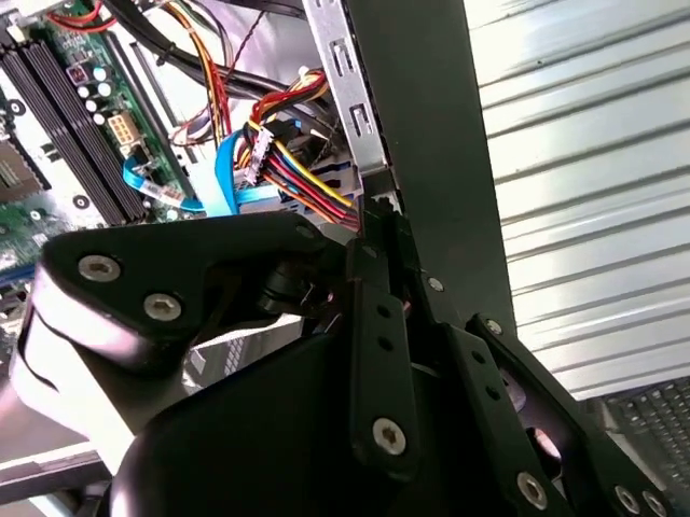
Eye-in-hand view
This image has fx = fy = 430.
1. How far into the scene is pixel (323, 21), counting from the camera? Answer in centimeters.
Estimated at 13.9 centimeters.
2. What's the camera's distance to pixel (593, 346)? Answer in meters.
Close to 0.440 meters.
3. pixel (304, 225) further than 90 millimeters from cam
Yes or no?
Yes
